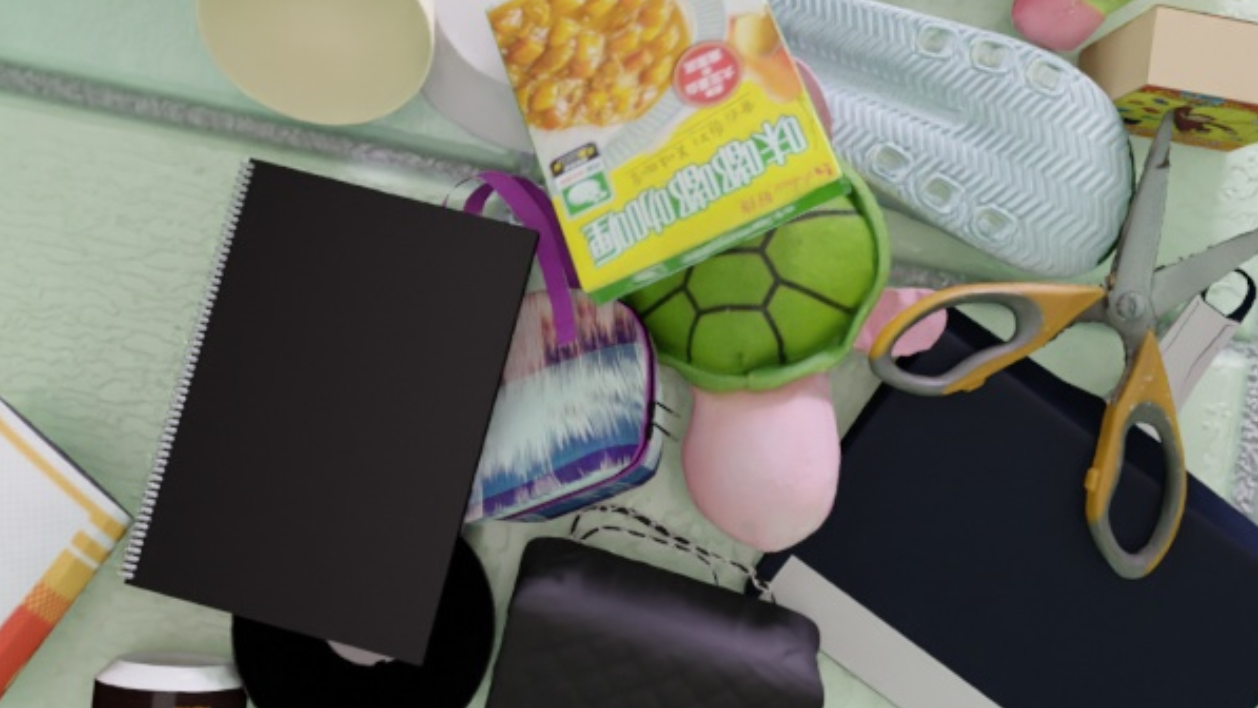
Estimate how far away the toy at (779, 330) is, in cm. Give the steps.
Endpoints: (691, 405), (926, 292)
Physical span ≈ 12.7 cm
Span in pixels = √((926 - 691)² + (405 - 292)²) = 261 px
Focal length ≈ 1930 px
Distance = focal length × physical span / span in pixels = 1930 × 12.7 / 261 = 93.9 cm
